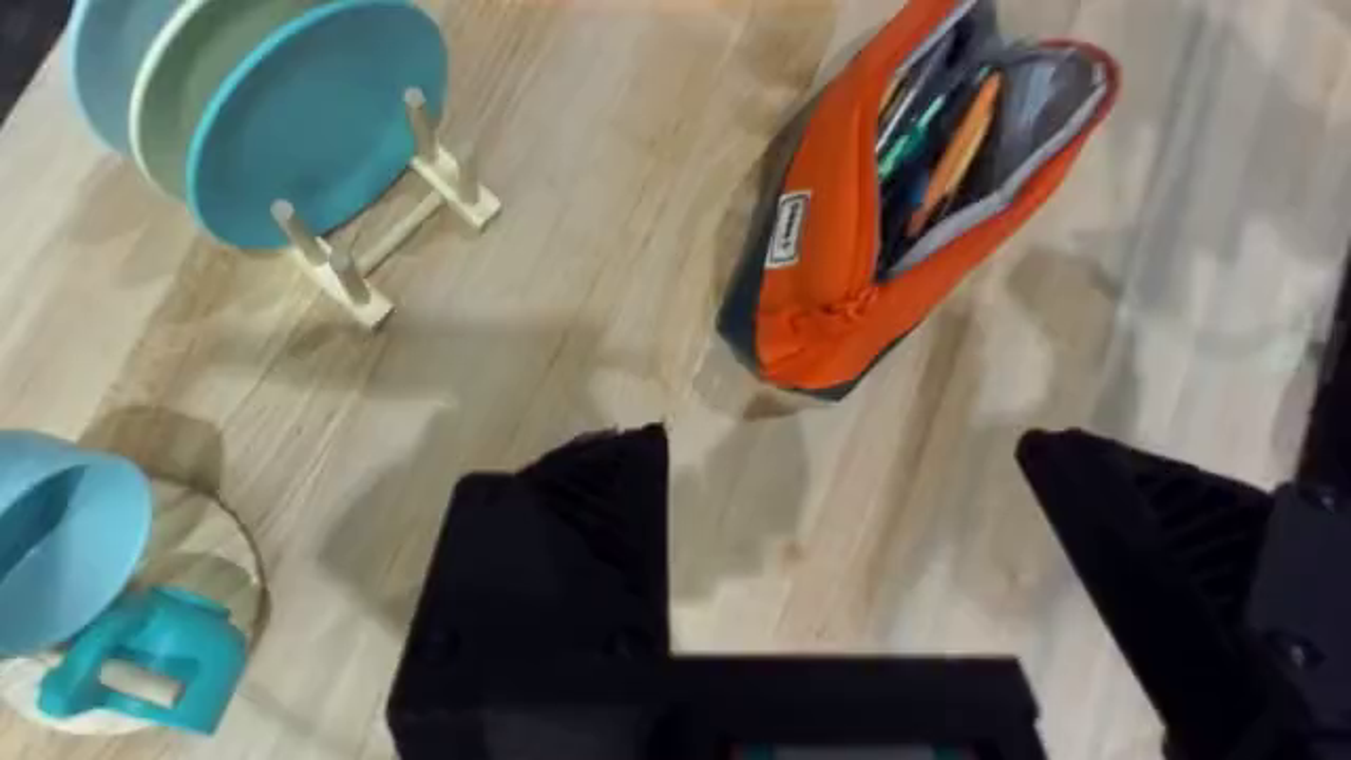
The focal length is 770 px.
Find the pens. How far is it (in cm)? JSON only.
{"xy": [919, 140], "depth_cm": 39.2}
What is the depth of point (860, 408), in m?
0.408
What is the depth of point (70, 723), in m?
0.300
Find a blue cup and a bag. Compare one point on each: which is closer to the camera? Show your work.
Blue cup: at (77, 558), depth ~ 22.7 cm
Bag: at (834, 233), depth ~ 32.3 cm
Depths: 22.7 < 32.3
Closer: blue cup
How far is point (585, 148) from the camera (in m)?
0.384
